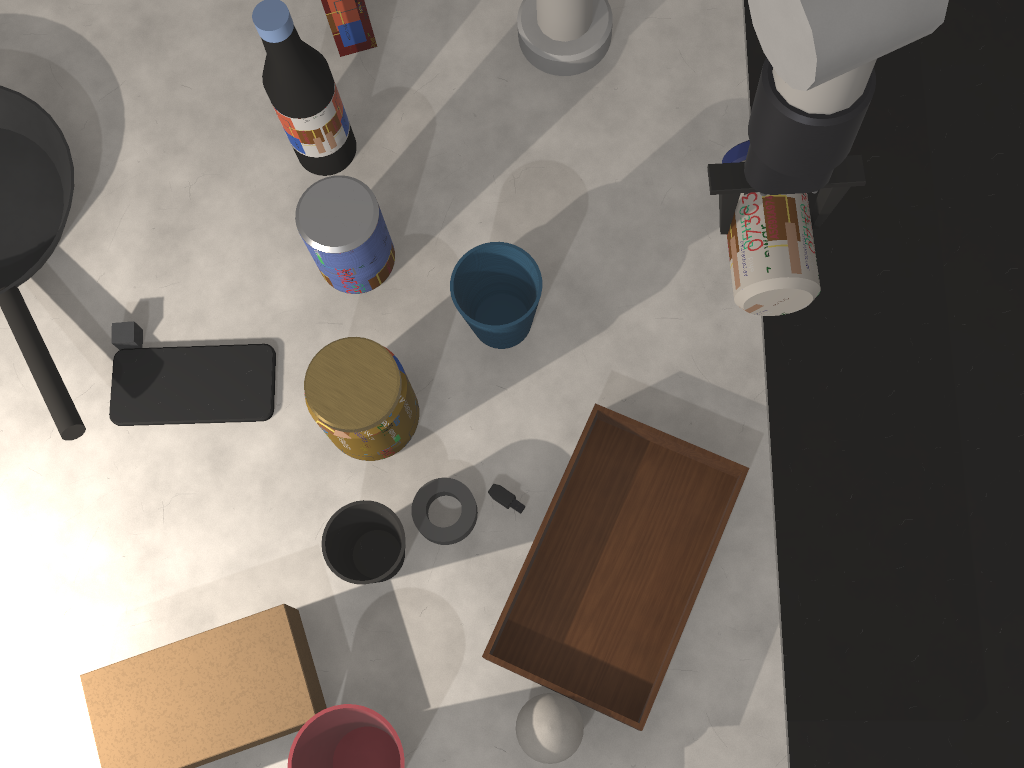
**Question:** what depth is the bottle at (x=303, y=93) at
Roughly is fine. Reply in plain English.
**Answer:** The depth is 41 inches.

**Question:** Range to the spot at (x=646, y=121)? Roughly is fine. Reply in plain English.
**Answer:** Approximately 46 inches.

**Question:** Find the distance between the can at (x=346, y=234) and the camera. Roughly is fine. Reply in plain English.
**Answer:** I'd estimate 41 inches.

**Question:** the cup at (x=364, y=543) further than 100 inches from cam
**Answer:** no

**Question:** Can you tell how far the spot at (x=35, y=183) is from the camera? Roughly is fine. Reply in plain English.
**Answer:** Close to 47 inches.

**Question:** I'd like to know the distance between the bottle at (x=303, y=93) and the cup at (x=364, y=543). Roughly is fine. Reply in plain English.
**Answer:** Best guess: 16 inches.

